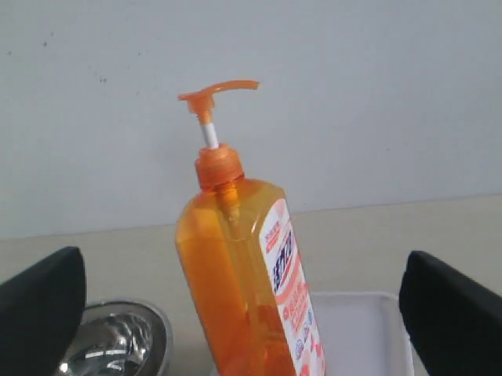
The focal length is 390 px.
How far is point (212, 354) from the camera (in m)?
0.328
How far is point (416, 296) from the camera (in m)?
0.111
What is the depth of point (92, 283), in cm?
68.1
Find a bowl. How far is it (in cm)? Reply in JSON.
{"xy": [122, 338], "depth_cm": 43.1}
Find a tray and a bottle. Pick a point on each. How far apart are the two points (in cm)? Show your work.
Tray: pixel (365, 338), depth: about 39.9 cm
Bottle: pixel (236, 242), depth: about 27.5 cm
Gap in the image plane: about 17.6 cm
Depth gap = 39.9 - 27.5 = 12.4 cm
Straight-line distance = sqrt(gap in the image plane^2 + depth gap^2) = sqrt(17.6^2 + 12.4^2) = 21.5 cm
